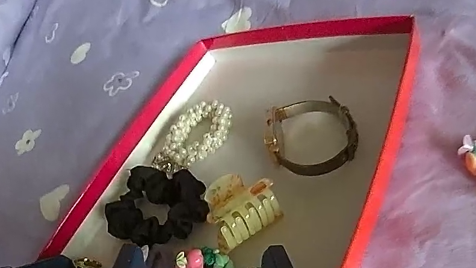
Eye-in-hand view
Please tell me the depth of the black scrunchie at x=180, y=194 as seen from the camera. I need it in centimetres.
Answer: 22.7
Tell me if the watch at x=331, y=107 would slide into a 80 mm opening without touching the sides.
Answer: yep
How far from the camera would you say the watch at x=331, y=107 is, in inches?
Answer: 9.0
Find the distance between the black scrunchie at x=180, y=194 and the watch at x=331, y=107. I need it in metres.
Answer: 0.112
